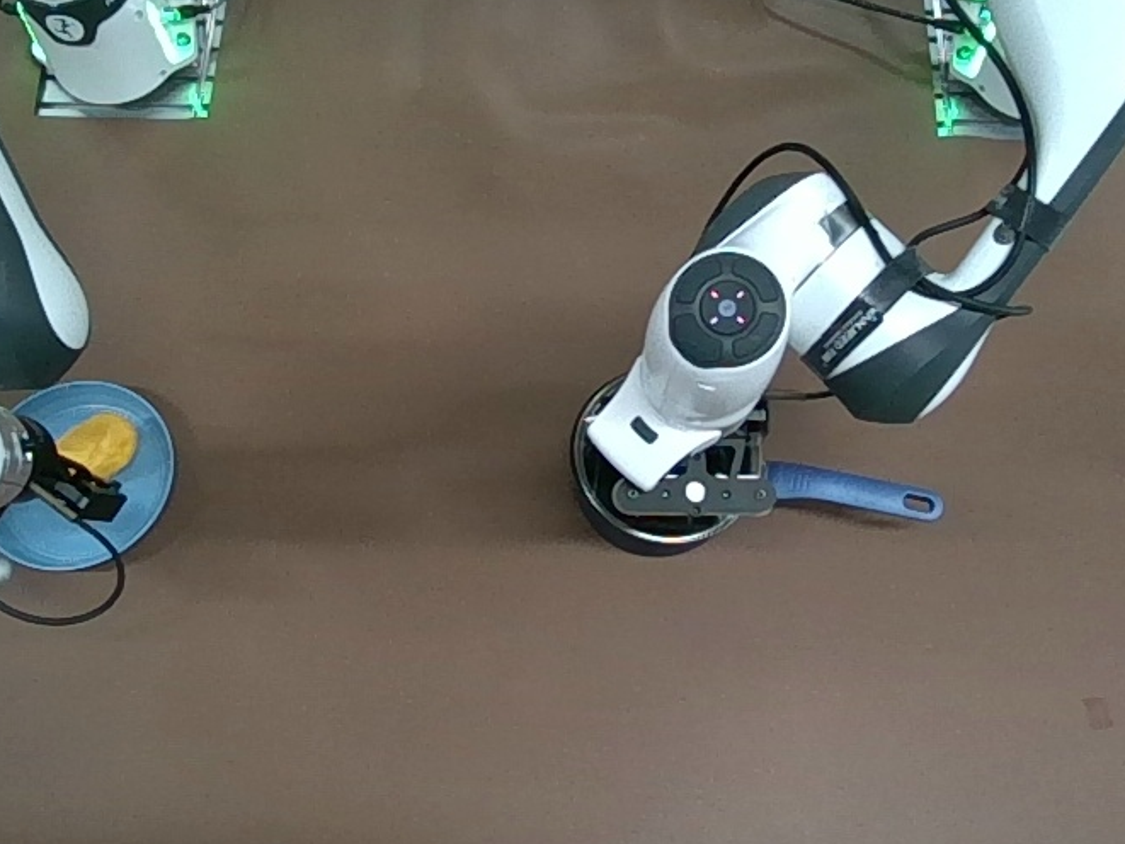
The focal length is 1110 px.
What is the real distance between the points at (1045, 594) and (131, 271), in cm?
99.7
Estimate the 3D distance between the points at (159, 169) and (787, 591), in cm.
82.3
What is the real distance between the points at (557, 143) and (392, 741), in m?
0.668
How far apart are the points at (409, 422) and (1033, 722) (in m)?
0.673
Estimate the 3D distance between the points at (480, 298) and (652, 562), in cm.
34.1
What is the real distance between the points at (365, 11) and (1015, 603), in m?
0.976
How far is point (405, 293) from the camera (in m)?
1.186
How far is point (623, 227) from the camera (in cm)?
120.8
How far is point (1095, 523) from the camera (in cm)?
110.3
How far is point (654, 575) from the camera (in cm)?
108.4
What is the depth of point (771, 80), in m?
1.263
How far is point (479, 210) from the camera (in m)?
1.215
